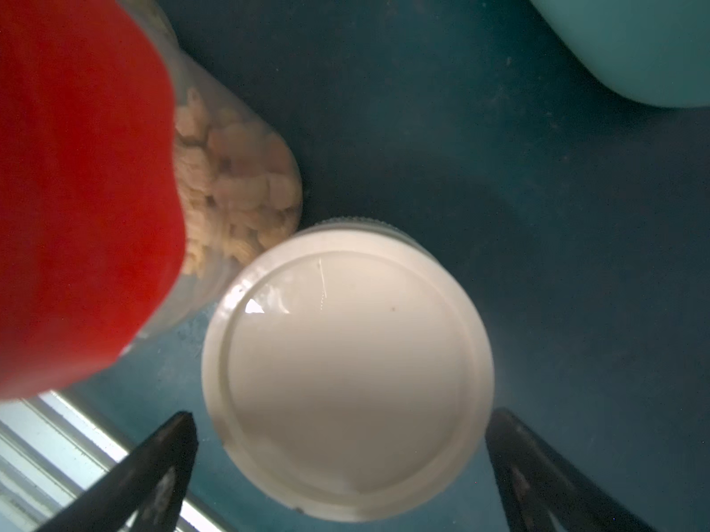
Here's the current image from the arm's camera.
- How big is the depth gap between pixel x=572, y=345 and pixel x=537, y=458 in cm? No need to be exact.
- 8 cm.
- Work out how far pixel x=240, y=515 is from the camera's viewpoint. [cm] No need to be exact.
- 18 cm.
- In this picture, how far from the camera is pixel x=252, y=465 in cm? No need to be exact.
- 8 cm.
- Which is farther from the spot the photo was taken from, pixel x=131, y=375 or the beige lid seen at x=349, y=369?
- Pixel x=131, y=375.
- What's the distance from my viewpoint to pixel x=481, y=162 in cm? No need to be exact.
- 14 cm.
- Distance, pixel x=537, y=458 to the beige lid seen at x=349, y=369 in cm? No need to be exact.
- 5 cm.
